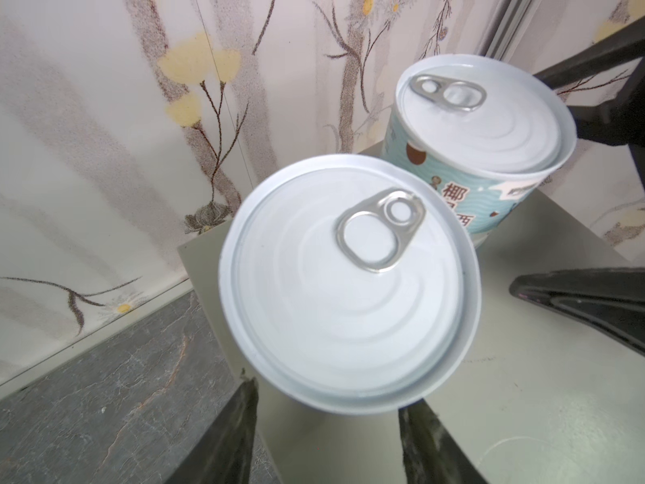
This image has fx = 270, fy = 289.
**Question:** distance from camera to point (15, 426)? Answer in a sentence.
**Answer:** The camera is separated from point (15, 426) by 40.4 cm.

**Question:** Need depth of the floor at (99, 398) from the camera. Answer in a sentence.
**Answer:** The floor at (99, 398) has a depth from the camera of 42.1 cm.

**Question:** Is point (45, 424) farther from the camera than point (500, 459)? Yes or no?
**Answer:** Yes.

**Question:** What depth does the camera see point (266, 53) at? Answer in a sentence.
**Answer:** The range from the camera to point (266, 53) is 34.4 cm.

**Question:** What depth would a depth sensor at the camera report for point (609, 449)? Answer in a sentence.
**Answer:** In this image, the depth of point (609, 449) is roughly 11.0 cm.

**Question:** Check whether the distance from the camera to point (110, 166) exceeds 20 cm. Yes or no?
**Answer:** Yes.

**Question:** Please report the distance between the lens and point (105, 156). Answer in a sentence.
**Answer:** Point (105, 156) has a depth from the camera of 31.5 cm.

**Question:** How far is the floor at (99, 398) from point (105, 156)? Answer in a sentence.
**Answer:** The distance of the floor at (99, 398) from point (105, 156) is about 34.5 cm.

